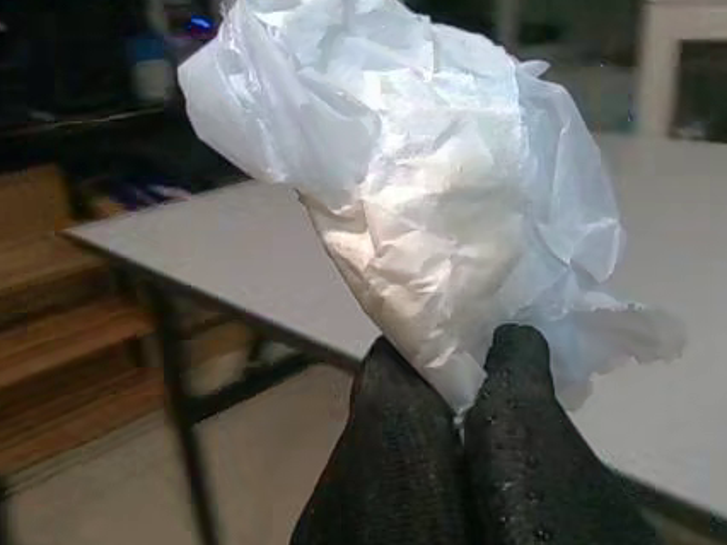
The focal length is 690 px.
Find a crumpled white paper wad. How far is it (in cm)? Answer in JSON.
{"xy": [410, 176], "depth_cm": 8.9}
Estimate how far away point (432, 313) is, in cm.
8.5
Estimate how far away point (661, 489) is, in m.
0.297
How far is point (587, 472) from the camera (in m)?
0.065
